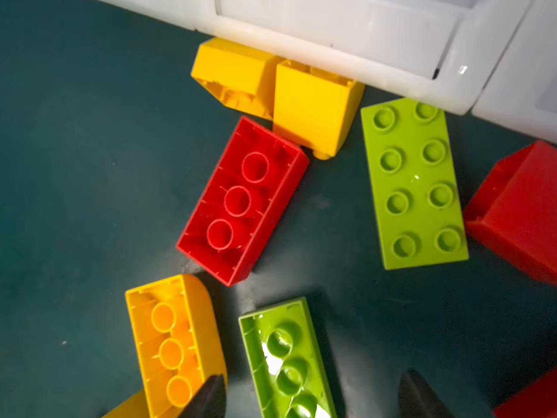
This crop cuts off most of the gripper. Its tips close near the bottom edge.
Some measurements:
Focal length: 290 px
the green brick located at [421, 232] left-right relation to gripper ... right
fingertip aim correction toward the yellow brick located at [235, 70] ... 2.6 centimeters left, 8.7 centimeters up
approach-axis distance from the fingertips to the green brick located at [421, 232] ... 4.0 centimeters
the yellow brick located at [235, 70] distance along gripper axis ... 7.4 centimeters
